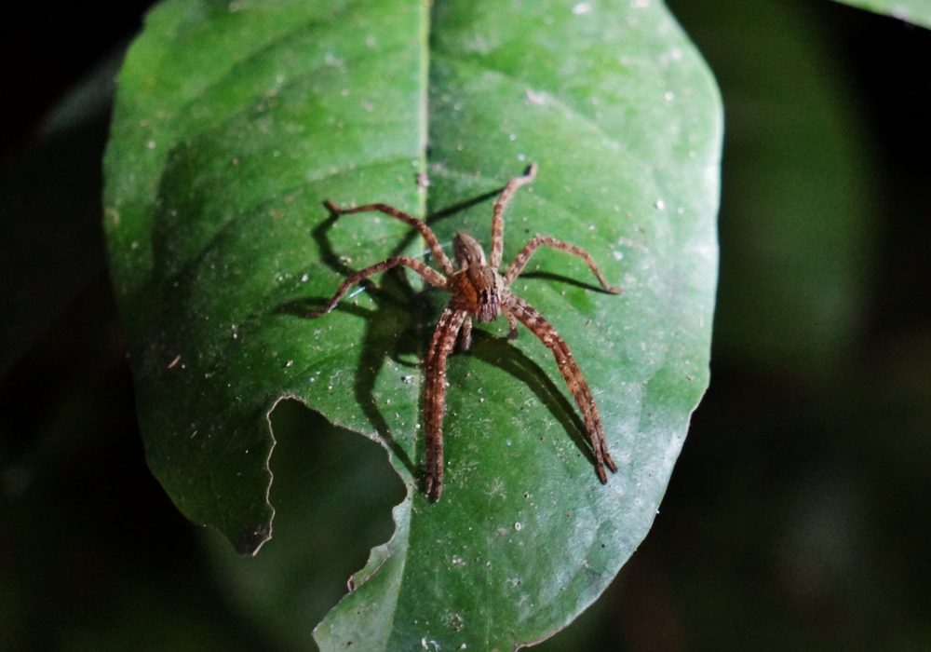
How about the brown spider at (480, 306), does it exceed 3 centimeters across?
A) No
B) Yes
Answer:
B
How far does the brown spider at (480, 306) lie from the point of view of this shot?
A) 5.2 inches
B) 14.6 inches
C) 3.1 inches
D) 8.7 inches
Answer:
D
